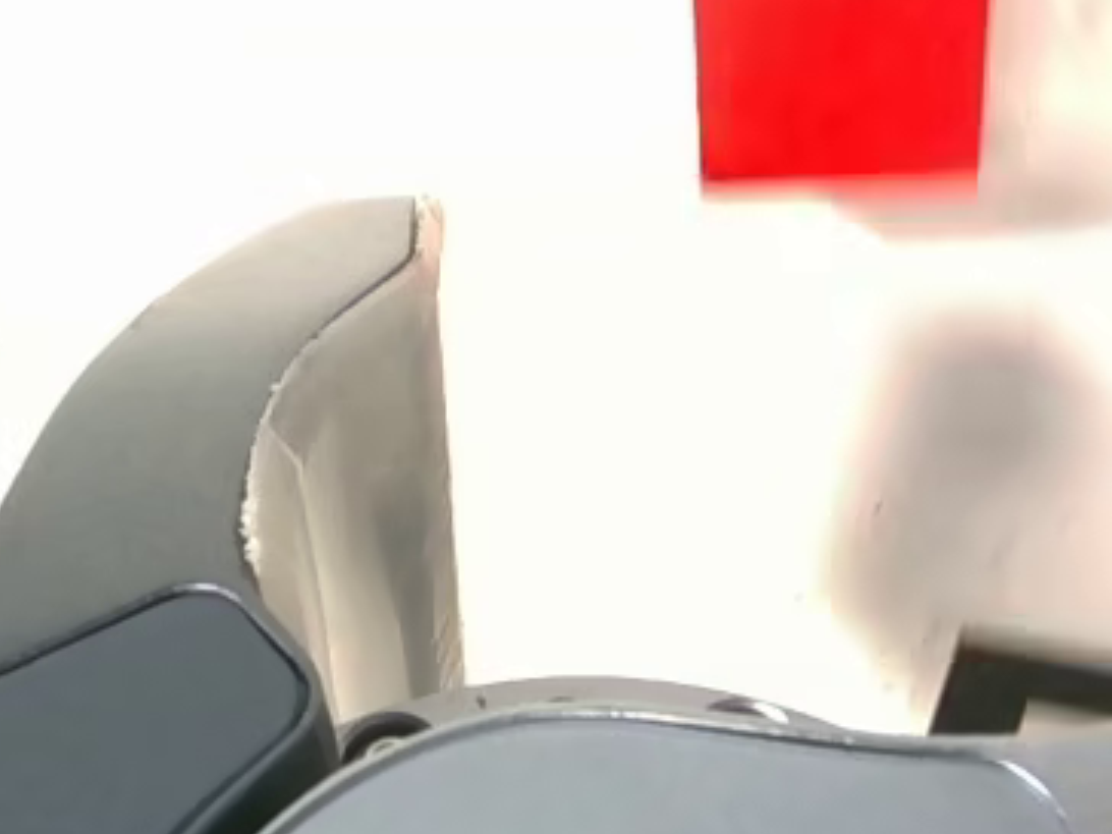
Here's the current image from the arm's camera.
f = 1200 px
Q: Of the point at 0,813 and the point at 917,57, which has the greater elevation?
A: The point at 0,813.
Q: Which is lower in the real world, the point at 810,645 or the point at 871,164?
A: The point at 810,645.
